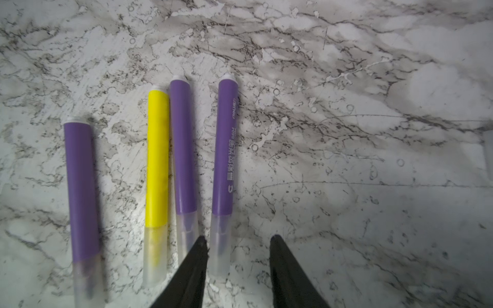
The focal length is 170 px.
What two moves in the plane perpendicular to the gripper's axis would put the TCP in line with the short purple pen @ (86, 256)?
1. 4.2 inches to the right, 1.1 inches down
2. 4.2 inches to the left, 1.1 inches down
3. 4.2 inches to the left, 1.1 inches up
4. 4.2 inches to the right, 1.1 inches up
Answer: 2.
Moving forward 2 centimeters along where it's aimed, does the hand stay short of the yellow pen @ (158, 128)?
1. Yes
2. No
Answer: 1.
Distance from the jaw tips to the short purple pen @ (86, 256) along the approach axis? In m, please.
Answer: 0.013 meters.
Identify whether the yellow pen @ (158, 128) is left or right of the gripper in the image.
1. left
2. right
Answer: 1.
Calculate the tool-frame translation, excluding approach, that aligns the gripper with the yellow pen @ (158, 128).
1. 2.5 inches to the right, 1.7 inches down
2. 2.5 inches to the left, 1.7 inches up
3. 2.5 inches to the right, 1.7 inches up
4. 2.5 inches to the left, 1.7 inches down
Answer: 2.
